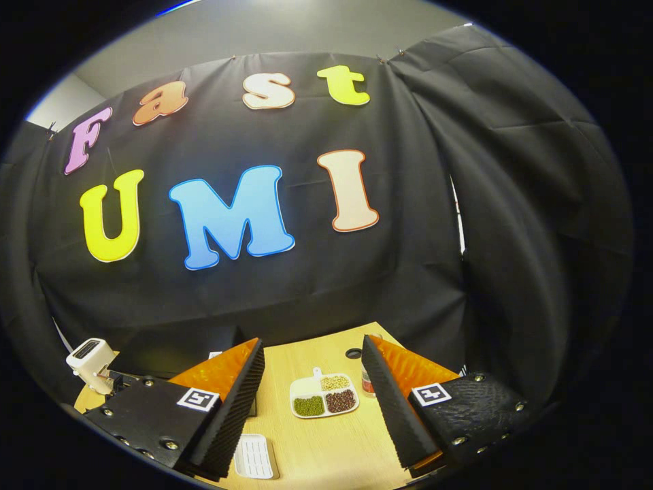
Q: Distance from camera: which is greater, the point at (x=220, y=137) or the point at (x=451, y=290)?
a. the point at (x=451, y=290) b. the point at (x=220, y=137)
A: a
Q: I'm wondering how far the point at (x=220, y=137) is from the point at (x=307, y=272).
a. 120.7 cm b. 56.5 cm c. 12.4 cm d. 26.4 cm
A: b
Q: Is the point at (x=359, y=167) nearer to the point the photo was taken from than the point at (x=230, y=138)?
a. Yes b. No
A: b
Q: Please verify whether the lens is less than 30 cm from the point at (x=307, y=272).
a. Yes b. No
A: b
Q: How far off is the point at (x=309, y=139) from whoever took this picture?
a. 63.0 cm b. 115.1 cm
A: a
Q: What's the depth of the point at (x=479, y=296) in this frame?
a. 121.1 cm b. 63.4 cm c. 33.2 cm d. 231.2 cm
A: b
